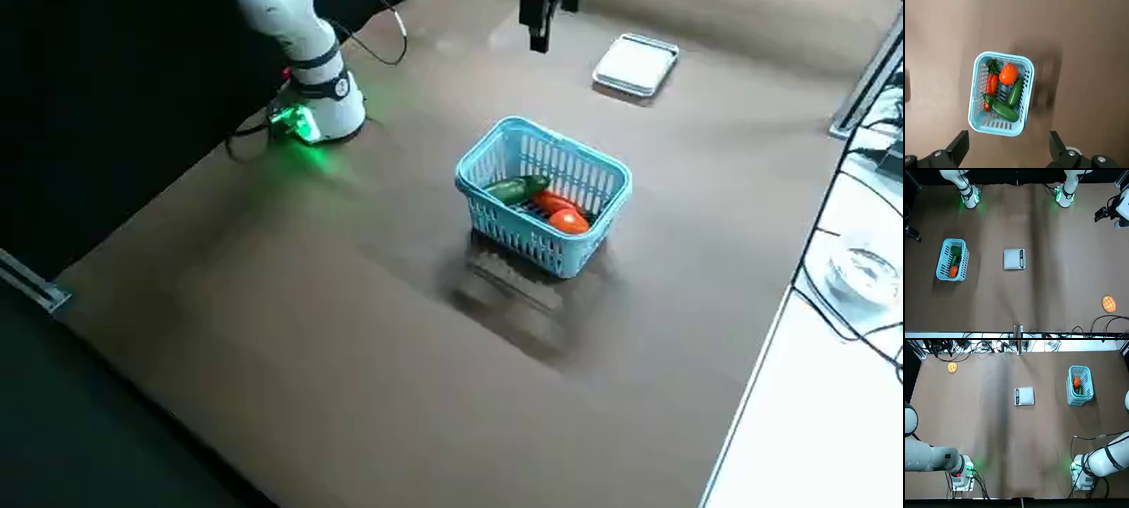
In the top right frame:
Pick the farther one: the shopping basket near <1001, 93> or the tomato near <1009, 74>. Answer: The more distant is the shopping basket.
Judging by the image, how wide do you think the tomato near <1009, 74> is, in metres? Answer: I'd estimate 0.068 meters.
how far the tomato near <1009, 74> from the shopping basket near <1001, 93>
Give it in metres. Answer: Somewhere around 0.123 meters.
